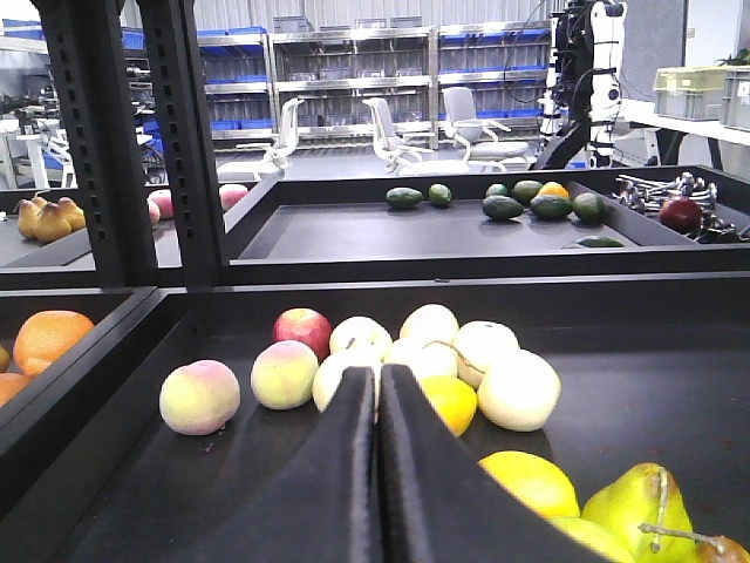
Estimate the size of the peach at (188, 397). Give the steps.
True size ≈ 8.0 cm
Edges: (159, 397), (239, 397)
Size in pixels = 239 − 159 = 80 px
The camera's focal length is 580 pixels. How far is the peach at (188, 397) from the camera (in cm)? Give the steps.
Depth = focal length × true size ÷ size in pixels = 580 × 8.0 ÷ 80 = 58.0 cm
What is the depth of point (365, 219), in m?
1.413
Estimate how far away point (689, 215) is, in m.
1.162
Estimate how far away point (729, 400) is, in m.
0.630
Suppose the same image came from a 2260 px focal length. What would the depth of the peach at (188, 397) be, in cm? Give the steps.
Depth = focal length × true size ÷ size in pixels = 2260 × 8.0 ÷ 80 = 226.0 cm
